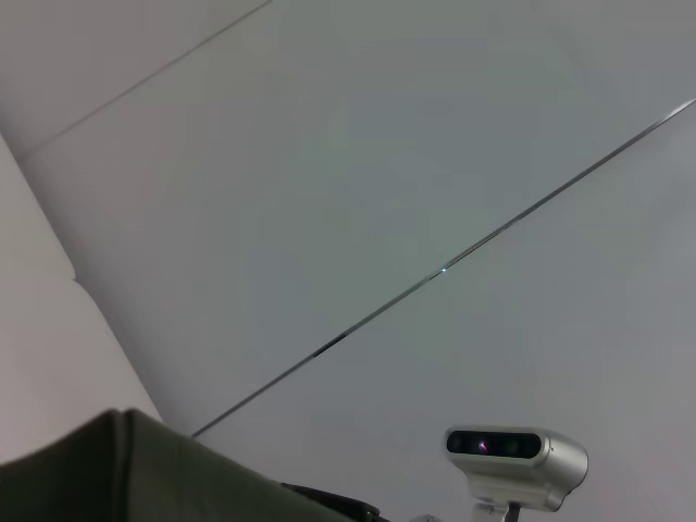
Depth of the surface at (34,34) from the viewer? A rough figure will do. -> Around 0.83m
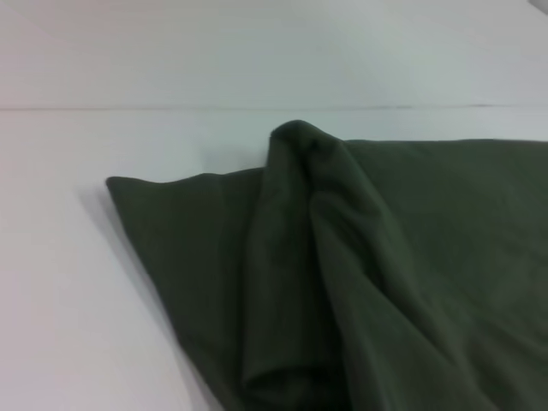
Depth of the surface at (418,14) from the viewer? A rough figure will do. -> Around 0.72m
